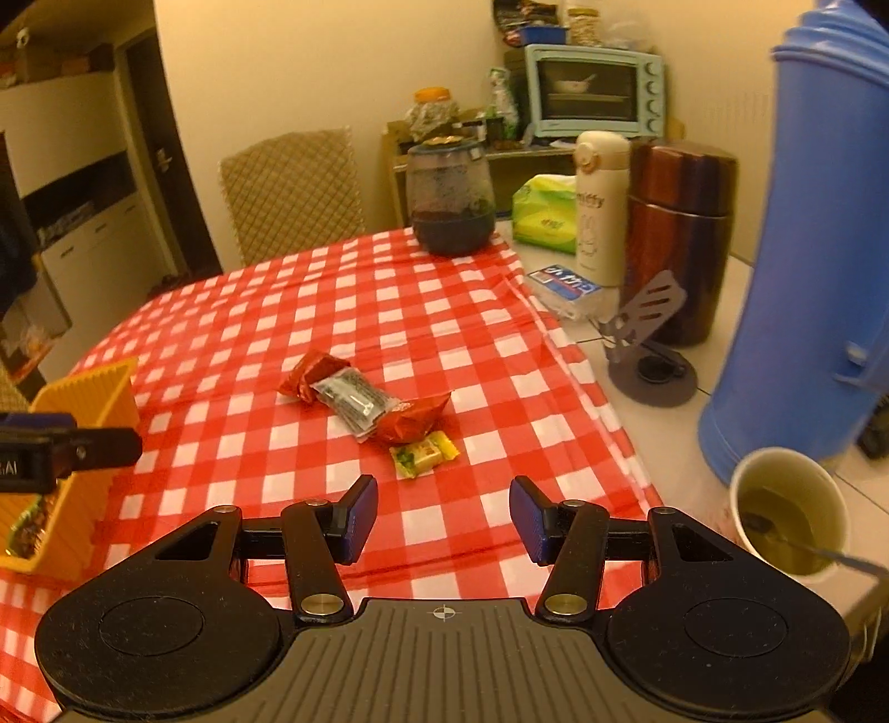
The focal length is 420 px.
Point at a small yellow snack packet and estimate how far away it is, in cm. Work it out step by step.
Pixel: (418, 457)
Endpoints: (395, 465), (453, 443)
Size in the image = sqrt((453 - 395)^2 + (465 - 443)^2) = 62 px
Actual size ≈ 4.6 cm
Distance from the camera = focal length * actual size / size in the image = 420 * 4.6 / 62 = 31.2 cm
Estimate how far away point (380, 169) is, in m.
1.295
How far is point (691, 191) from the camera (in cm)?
28.3
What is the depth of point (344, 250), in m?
0.665
